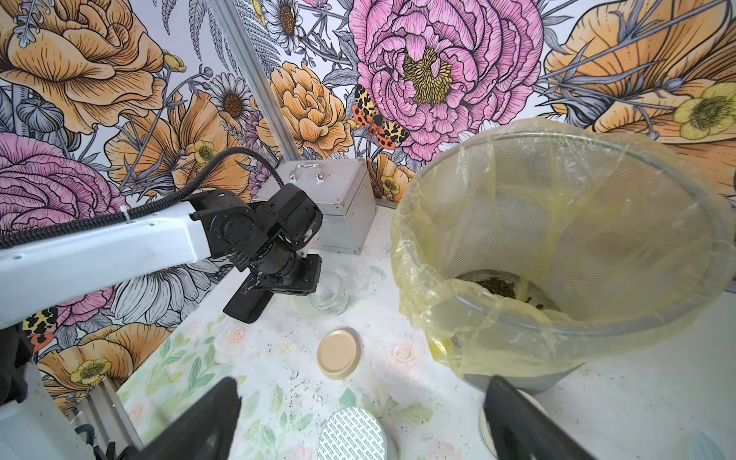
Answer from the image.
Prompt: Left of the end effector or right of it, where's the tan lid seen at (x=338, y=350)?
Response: Hmm, left.

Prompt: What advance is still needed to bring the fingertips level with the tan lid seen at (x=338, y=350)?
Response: It's 0.285 meters.

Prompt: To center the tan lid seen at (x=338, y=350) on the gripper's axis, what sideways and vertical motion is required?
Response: Shift 0.046 meters left and 0.301 meters down.

